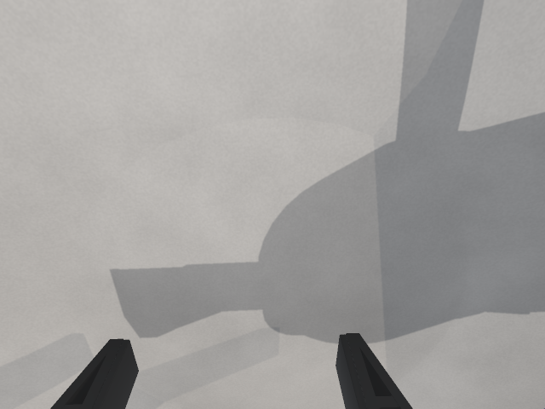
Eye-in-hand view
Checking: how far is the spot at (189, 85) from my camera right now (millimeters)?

79 millimeters from the camera.

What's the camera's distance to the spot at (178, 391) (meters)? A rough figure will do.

Roughly 0.14 meters from the viewpoint.

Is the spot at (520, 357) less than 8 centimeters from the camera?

No

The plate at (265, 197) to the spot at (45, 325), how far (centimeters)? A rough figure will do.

approx 9 centimeters

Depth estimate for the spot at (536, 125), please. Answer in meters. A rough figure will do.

Looks like 0.09 meters.

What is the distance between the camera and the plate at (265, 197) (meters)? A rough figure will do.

0.10 meters, roughly.

